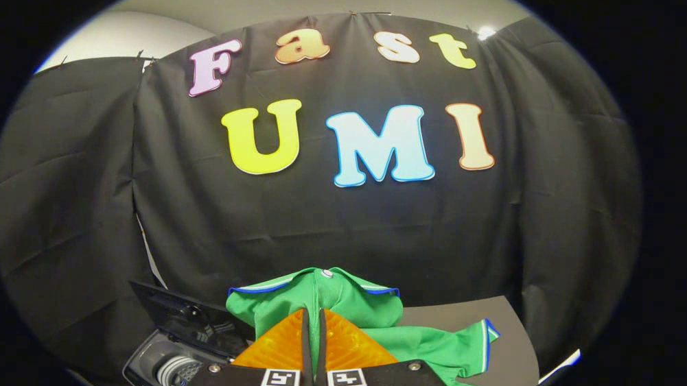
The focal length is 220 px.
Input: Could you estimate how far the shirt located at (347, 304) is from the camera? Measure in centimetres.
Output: ~13.7 cm.
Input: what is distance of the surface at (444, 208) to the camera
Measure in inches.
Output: ~28.8 in.
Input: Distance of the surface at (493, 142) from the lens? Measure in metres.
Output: ~0.683 m.
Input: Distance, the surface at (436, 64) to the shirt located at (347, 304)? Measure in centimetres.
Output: ~94.9 cm.
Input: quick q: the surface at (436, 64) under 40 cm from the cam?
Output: No.
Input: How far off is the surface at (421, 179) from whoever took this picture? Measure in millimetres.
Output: ~737 mm.
